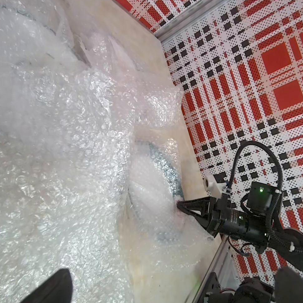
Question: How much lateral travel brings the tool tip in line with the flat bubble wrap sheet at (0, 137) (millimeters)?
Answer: Left 183 mm.

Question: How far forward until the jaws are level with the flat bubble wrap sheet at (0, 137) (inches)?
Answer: 5.8 in.

